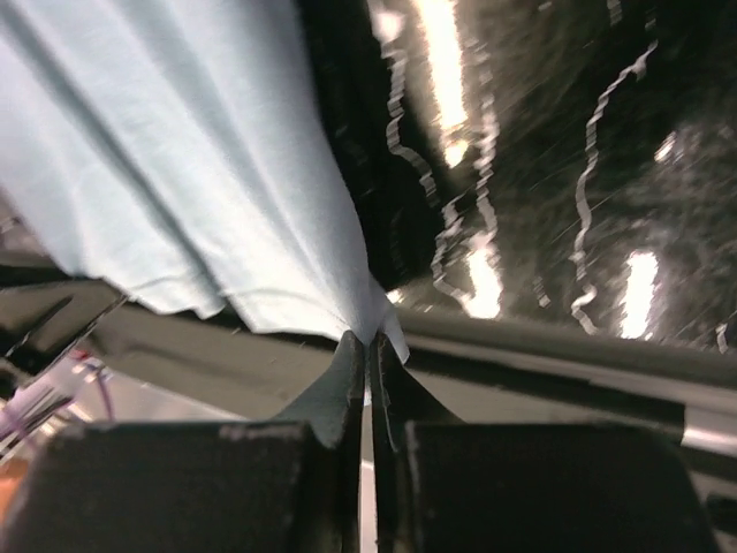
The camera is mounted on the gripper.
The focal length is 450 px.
more distant of pixel (153, 262) / pixel (620, 158) - Pixel (153, 262).
depth to pixel (674, 48) - 89 mm.
nearer to lens (pixel (293, 69) / pixel (678, 52)) - Pixel (678, 52).
camera range to pixel (661, 315) - 133 mm.
camera range to pixel (570, 278) - 138 mm.
